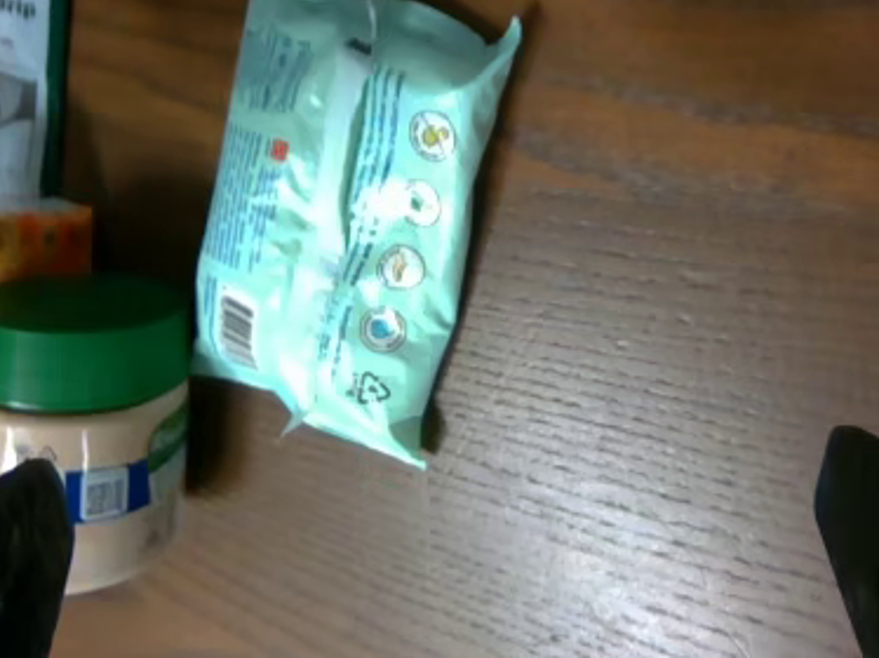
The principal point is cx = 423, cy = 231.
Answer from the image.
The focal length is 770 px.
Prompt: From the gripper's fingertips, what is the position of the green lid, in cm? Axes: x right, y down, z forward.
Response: (-9.6, -0.5, 11.3)

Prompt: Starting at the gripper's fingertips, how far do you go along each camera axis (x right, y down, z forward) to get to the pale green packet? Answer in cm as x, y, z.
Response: (-1.3, -7.3, 9.6)

